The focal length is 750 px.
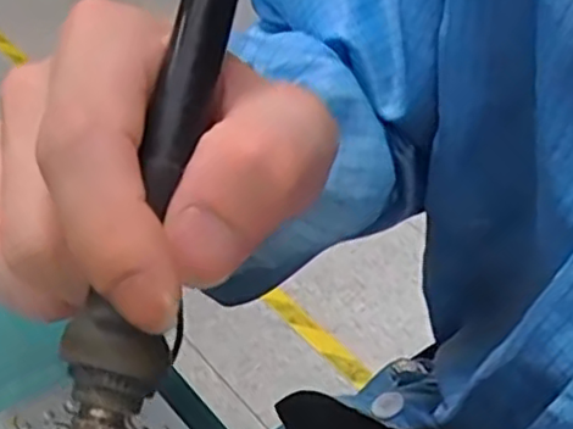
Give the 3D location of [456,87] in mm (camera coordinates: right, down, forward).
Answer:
(66, -51, 334)

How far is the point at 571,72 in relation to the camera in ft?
0.897

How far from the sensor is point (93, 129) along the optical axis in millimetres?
147

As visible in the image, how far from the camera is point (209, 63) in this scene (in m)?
0.173

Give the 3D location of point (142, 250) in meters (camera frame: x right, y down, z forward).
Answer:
(-0.028, 0.007, 0.142)

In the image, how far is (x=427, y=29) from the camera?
32.1cm

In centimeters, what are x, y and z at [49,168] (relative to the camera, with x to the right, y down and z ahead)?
(-4.8, -0.9, 14.7)

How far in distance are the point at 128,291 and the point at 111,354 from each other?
0.57 inches

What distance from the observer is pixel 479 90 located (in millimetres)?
330

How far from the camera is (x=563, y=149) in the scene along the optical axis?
0.285 meters

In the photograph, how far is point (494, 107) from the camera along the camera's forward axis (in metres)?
0.333

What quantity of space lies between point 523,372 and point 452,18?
13.6 cm

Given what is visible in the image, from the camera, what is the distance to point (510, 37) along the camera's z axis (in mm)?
307

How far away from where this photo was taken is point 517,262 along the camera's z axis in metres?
0.382
